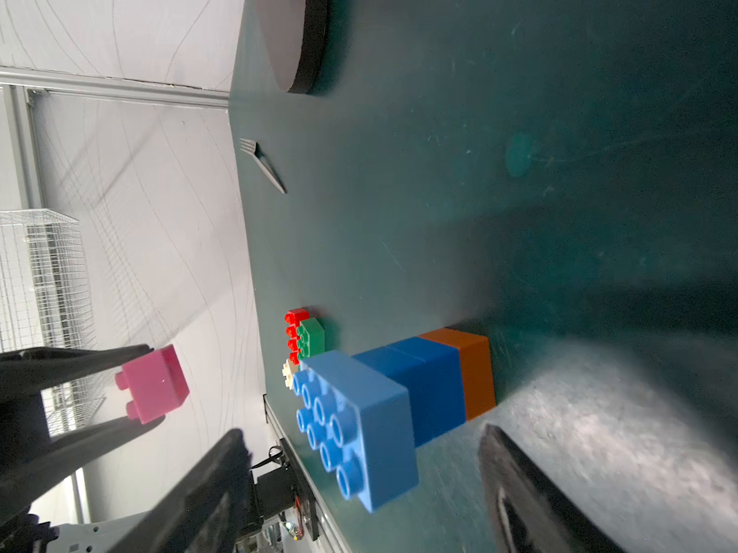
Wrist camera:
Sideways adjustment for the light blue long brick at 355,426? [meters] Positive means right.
+0.001
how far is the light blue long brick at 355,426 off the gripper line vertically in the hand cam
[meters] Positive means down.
-0.007
